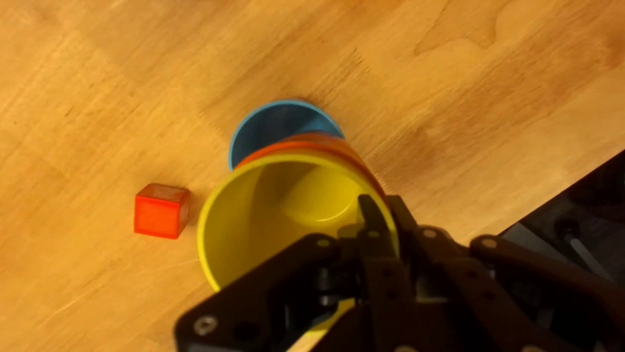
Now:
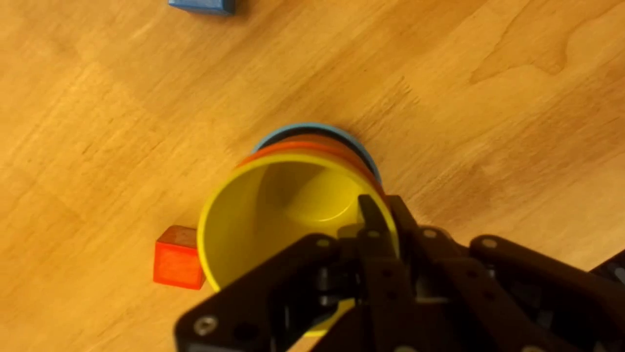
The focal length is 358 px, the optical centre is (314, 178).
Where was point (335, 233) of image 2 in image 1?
moved
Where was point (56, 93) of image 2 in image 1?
[39, 59]
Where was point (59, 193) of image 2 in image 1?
[44, 153]
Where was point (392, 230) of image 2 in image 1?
on the gripper
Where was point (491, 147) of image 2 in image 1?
[433, 112]
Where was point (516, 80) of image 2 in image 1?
[454, 52]
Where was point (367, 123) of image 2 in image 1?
[325, 90]
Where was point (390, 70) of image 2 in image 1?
[345, 42]
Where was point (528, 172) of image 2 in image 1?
[464, 134]
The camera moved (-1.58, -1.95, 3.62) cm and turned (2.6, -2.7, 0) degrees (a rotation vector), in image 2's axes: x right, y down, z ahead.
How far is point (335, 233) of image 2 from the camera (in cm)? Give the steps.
In image 1: it moved, so can't triangulate
Depth ≈ 22.9 cm
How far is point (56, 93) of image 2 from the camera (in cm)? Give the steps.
In image 1: (39, 59)
Lens distortion: small
Without the rotation = (39, 59) rotated by (-2.6, 2.7, 0) degrees = (68, 80)
Parallax in y = 80 - 93 = -13 px
Pixels from centre = 80 - 178 = -98 px
Depth = (focal length · move down - pixels from centre · move ahead) / parallax = (358 · (-1.95) - (-98) · 3.62) / (-13) = (-698.1 - (-354.76)) / (-13) = -343.34 / (-13) = 26.4 cm
